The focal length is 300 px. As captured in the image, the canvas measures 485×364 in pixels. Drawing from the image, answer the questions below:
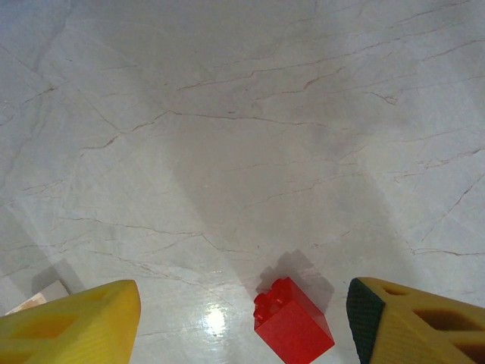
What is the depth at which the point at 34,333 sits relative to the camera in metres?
0.07

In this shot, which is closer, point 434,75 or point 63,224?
point 434,75

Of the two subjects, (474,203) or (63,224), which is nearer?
(474,203)

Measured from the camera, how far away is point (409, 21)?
0.595 feet

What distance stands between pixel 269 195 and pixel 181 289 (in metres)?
0.09

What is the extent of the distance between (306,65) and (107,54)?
13.1cm

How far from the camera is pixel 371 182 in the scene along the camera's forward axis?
194 mm

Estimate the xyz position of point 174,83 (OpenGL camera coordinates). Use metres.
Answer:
(-0.042, 0.066, -0.196)

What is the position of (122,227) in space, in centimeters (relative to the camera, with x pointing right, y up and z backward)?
(-8.2, -3.1, -21.0)

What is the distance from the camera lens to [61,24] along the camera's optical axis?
197 mm

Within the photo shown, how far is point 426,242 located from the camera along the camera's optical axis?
0.20 meters

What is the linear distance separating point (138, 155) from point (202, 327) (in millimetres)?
132

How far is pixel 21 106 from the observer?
0.20 metres

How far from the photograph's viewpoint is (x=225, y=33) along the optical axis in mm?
190

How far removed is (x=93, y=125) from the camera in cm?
20.3

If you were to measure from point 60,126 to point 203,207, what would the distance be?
11.4cm
